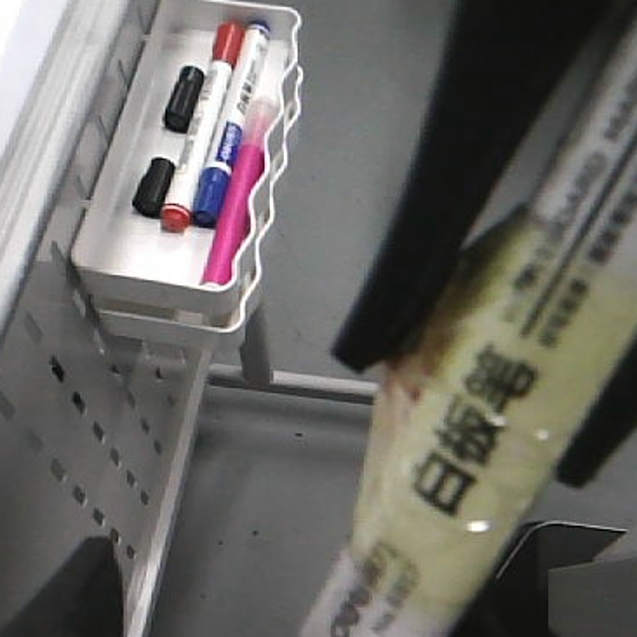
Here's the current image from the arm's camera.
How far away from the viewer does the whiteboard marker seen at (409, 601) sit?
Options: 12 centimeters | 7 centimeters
12 centimeters
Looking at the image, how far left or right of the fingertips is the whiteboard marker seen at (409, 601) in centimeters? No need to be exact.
2 centimeters to the right
